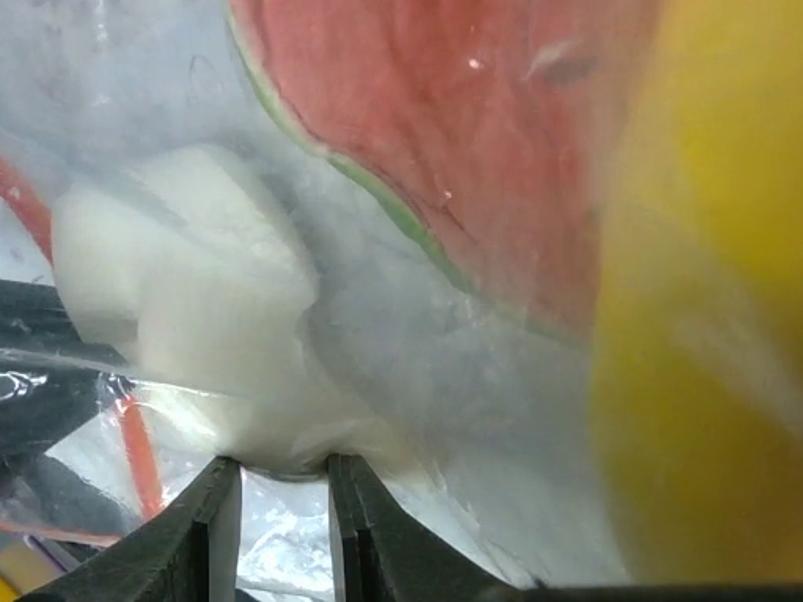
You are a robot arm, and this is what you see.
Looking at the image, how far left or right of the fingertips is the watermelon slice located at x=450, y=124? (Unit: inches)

right: 1.2 inches

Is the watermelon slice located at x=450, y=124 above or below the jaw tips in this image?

above

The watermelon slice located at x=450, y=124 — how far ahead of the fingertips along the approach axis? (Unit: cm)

2.8 centimeters

